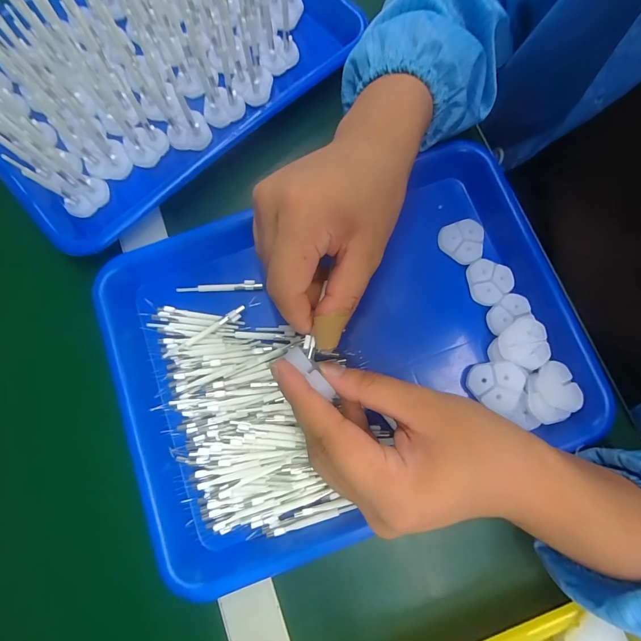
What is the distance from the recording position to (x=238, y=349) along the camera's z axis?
26.6 centimetres

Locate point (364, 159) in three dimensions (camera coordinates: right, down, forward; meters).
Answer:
(0.026, -0.093, 0.199)

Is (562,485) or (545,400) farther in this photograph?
(545,400)

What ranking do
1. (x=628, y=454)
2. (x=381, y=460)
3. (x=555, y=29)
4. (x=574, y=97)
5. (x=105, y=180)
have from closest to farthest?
(x=381, y=460), (x=628, y=454), (x=555, y=29), (x=574, y=97), (x=105, y=180)

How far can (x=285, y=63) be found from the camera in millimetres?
323

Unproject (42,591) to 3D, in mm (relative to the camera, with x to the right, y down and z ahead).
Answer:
(-765, 747, 944)

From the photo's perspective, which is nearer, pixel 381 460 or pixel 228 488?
pixel 381 460

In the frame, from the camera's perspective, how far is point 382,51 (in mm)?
232

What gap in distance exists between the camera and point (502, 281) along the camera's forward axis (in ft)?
0.898

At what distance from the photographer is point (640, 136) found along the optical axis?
233 millimetres

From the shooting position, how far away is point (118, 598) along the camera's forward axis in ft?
3.355

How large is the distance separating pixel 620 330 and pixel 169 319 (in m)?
0.370

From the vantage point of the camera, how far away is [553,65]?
10.04 inches

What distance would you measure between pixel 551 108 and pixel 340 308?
0.257 m

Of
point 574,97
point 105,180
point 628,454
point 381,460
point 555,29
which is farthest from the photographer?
point 105,180

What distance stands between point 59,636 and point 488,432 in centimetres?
132.8

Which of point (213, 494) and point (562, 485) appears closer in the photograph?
point (562, 485)

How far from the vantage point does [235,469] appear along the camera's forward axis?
0.242 meters

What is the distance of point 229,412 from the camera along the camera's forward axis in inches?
10.10

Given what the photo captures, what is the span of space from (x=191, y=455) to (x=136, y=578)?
1.180 m

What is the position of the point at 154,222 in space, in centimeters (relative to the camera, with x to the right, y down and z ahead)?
(-14.8, -8.7, 30.4)

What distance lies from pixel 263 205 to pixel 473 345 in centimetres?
19.8

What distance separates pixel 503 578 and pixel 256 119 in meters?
0.403
